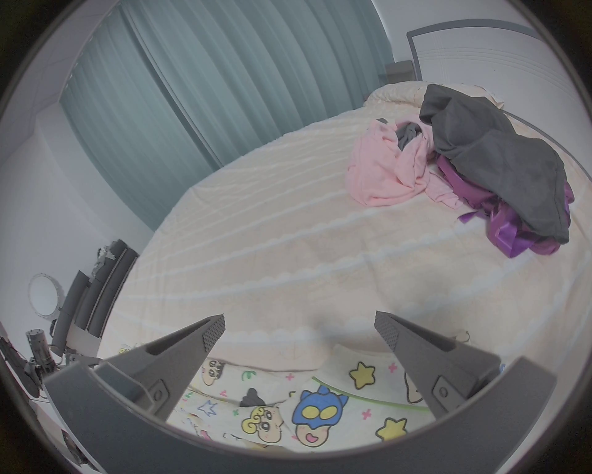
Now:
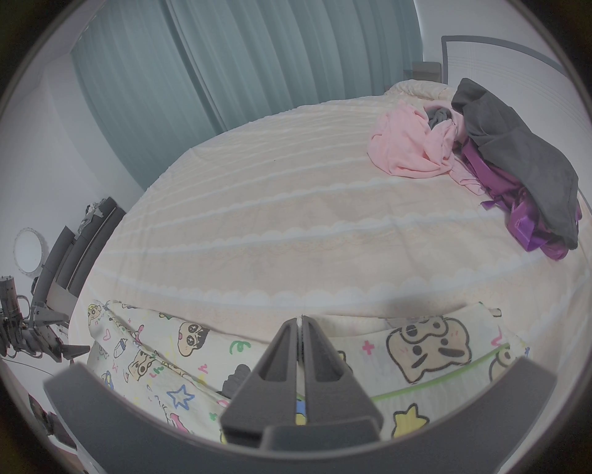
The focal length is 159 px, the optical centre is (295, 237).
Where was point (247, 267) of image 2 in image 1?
[249, 310]
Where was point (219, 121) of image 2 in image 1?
[214, 158]
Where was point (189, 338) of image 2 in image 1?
[210, 371]
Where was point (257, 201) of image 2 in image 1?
[253, 248]
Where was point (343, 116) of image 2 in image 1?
[325, 142]
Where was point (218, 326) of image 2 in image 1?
[231, 360]
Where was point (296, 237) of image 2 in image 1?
[286, 282]
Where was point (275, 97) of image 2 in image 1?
[262, 127]
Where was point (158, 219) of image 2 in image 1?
[170, 265]
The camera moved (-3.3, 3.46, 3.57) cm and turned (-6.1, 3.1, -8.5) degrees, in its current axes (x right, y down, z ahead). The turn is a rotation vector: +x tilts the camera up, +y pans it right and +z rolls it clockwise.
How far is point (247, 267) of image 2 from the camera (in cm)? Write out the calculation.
In image 1: (249, 310)
Lens distortion: too large to triangulate
Depth by eye: about 17.2 cm
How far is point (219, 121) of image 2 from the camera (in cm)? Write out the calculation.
In image 1: (214, 158)
Lens distortion: too large to triangulate
Depth by eye: about 109.6 cm
